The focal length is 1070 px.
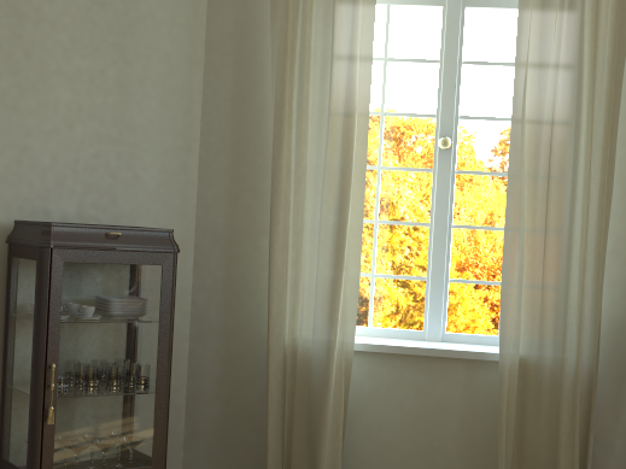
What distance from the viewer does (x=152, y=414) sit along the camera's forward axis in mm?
4914

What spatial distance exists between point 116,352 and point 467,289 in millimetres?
1906

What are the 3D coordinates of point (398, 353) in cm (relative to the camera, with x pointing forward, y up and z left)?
(540, -61, -44)

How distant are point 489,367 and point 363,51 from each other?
169 cm

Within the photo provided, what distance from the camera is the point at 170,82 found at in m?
5.51

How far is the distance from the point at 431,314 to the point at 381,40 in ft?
4.88

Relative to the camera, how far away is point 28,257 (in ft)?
15.6

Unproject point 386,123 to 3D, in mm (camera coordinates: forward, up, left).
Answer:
(5741, 594, -397)

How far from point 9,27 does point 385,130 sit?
1948 mm

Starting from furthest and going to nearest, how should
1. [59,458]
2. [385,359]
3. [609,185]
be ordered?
[385,359]
[609,185]
[59,458]

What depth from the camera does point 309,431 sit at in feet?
17.3

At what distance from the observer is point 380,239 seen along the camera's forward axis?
226 inches

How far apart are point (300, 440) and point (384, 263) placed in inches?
41.9

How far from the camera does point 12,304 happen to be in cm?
491

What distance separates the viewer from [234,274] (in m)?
5.57

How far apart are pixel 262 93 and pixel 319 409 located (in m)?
1.64

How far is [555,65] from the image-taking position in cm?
511

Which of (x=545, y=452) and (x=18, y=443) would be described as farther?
(x=545, y=452)

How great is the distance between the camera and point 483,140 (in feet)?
18.5

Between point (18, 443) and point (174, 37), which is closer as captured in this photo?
point (18, 443)

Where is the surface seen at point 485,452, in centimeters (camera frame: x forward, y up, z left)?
(531, -110, -87)

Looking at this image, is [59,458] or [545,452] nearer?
[59,458]

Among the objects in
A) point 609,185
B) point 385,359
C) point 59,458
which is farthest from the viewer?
point 385,359
